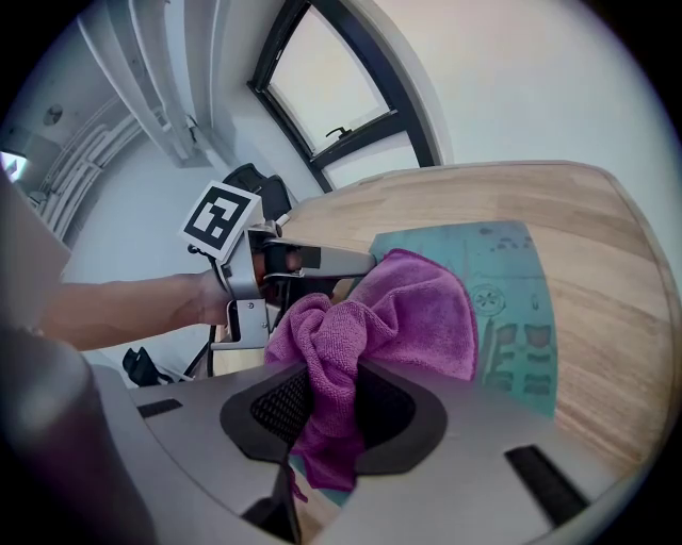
**Question:** Which one is less deep in the scene, the surface at (285, 166) or the surface at (441, 175)? Use a full sentence.
**Answer:** The nearer to the camera, of the surface at (285, 166) and the surface at (441, 175), is the surface at (441, 175).

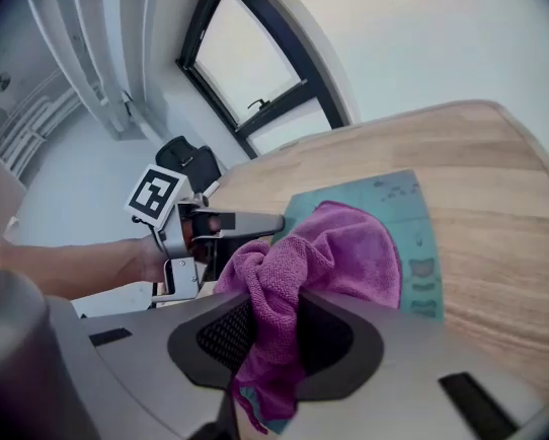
**Question:** Which one is less deep in the scene, the surface at (288, 239) or the surface at (359, 157)? Use a full sentence.
**Answer:** The nearer to the camera, of the surface at (288, 239) and the surface at (359, 157), is the surface at (288, 239).

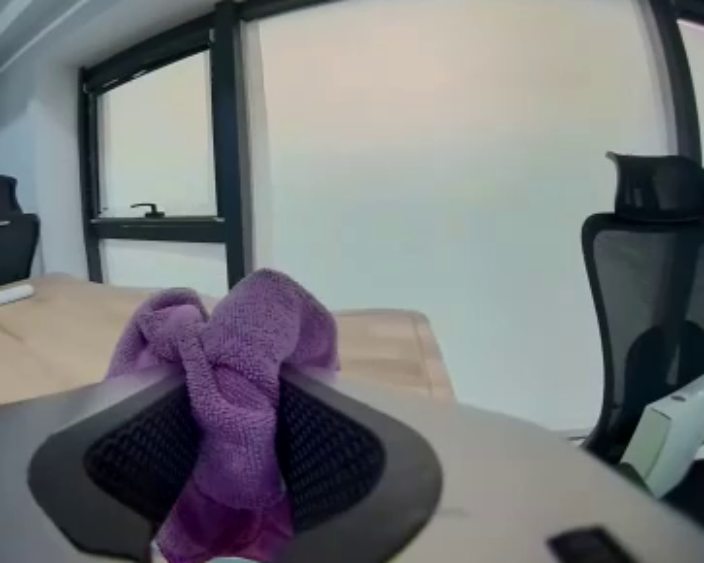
**Question:** Which one is less deep in the scene, the surface at (328, 92) or the surface at (350, 430)? Use a full sentence.
**Answer:** The nearer to the camera, of the surface at (328, 92) and the surface at (350, 430), is the surface at (350, 430).

